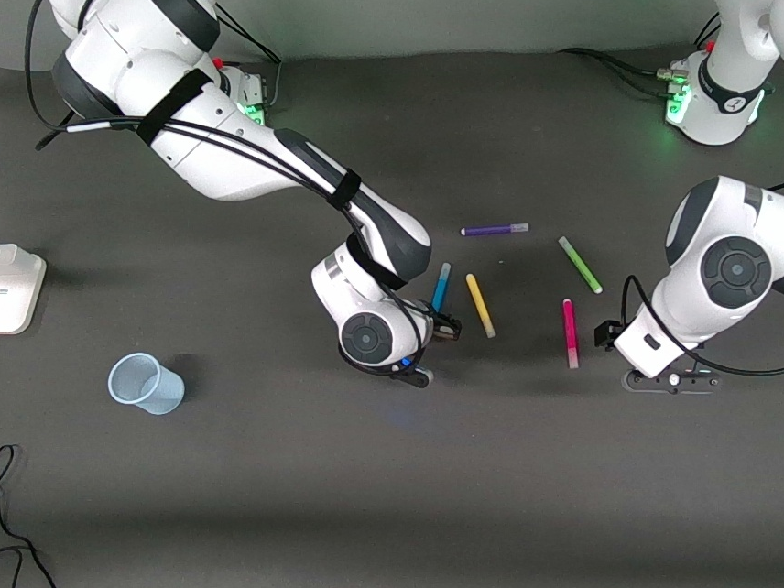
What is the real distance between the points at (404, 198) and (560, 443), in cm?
57.3
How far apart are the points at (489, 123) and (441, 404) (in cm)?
61.0
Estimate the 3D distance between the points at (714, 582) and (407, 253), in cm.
70.9
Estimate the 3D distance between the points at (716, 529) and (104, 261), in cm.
123.4
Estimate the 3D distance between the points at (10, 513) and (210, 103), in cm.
83.3
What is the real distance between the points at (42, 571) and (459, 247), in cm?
91.2
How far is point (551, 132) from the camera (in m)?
1.246
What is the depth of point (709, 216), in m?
0.620
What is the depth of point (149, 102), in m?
0.647
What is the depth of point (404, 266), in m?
0.787
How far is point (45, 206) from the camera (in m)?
1.247
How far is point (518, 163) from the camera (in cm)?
122.4
